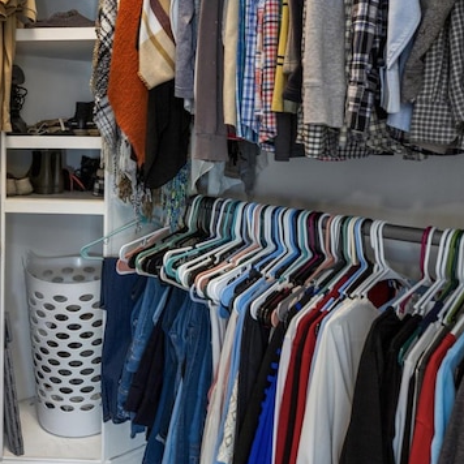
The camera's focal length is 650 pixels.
Identify the one closer to the camera: the point at <287, 120> or the orange textile.
Answer:
point at <287, 120>
Depth to the white hamper basket, please. Use centimetres. Leave out the unit.
Answer:
200
Tell me how far into the scene the point at <273, 404> sits, measured from the camera. Use centimetres. Leave out the unit.
Answer:
128
what is distance between the point at <273, 404> and the orange textile seen at <128, 25>
Use centimetres. Leave out the unit.
Answer:
90
